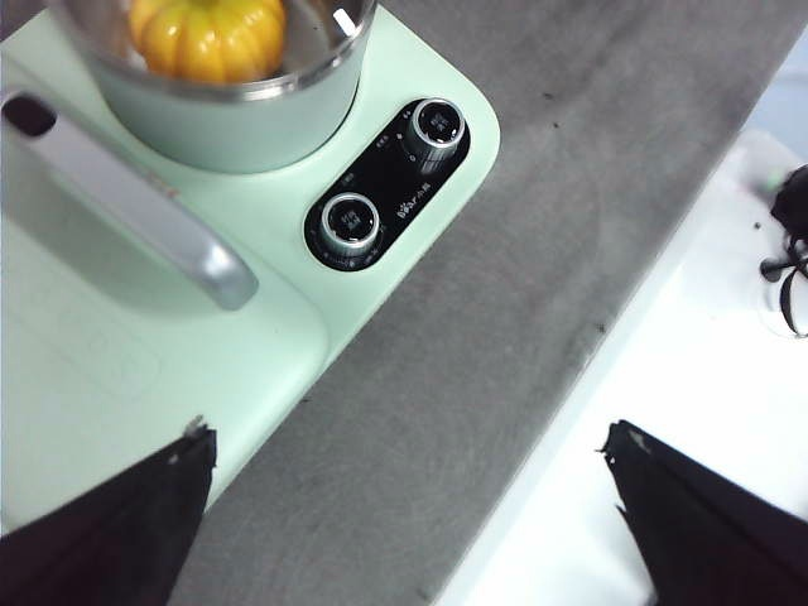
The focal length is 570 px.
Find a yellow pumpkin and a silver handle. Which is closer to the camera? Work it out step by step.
Yellow pumpkin: pixel (203, 41), depth ≈ 28.3 cm
Silver handle: pixel (124, 195), depth ≈ 25.3 cm
Depths: 25.3 < 28.3
Answer: silver handle
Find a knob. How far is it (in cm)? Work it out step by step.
Pixel: (349, 221)
Edge pixels: (349, 193), (349, 258)
Span in the image = 258 − 193 = 65 px
Actual span ≈ 3.7 cm
Depth = focal length × actual span / span in the image = 570 × 3.7 / 65 = 32.4 cm
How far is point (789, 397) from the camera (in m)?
0.44
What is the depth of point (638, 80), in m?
0.47
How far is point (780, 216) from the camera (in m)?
0.46
